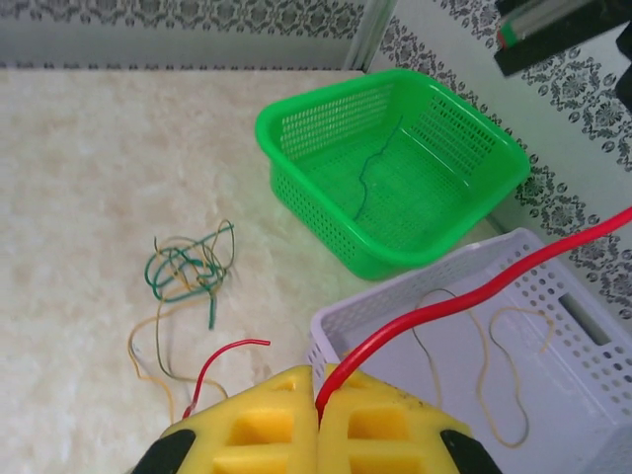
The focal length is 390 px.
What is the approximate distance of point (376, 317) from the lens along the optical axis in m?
0.428

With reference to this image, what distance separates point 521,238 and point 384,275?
0.190m

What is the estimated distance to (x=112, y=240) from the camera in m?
0.406

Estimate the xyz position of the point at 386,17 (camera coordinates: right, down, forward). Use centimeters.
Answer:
(13.8, -44.0, 75.7)

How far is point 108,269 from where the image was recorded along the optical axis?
15.23 inches

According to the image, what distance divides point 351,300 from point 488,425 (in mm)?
210

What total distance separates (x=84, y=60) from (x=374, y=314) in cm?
58.8

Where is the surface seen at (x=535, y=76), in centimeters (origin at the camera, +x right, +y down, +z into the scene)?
(31.5, -23.6, 55.2)

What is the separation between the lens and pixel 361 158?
2.001ft

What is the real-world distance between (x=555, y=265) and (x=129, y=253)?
488 mm

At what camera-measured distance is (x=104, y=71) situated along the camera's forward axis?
22.26 inches

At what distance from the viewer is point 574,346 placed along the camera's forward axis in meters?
0.468

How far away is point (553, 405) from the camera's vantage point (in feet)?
1.438

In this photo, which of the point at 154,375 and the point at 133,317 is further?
the point at 133,317

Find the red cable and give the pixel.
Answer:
(444, 305)

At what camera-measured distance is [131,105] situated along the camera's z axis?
53.9cm

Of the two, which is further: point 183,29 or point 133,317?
point 183,29

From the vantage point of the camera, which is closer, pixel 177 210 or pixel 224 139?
pixel 177 210
